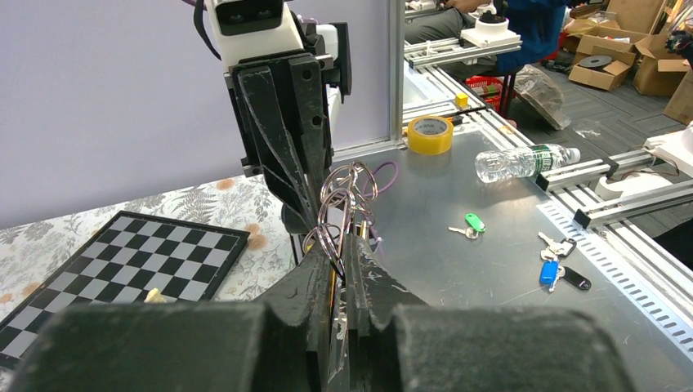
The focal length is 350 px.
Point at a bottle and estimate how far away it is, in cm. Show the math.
Position in the image: (523, 161)
Endpoints: (476, 168), (579, 155)
Span in pixels = sqrt((579 - 476)^2 + (168 - 155)^2) = 104 px
Real span: about 22.2 cm
Depth = focal length * real span / span in pixels = 350 * 22.2 / 104 = 74.7 cm
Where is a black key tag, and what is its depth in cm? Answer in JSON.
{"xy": [574, 278], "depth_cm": 55.0}
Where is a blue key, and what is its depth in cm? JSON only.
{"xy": [549, 269], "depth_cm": 55.7}
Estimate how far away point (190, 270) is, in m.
0.61
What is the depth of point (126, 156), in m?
0.76
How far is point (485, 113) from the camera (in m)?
0.95
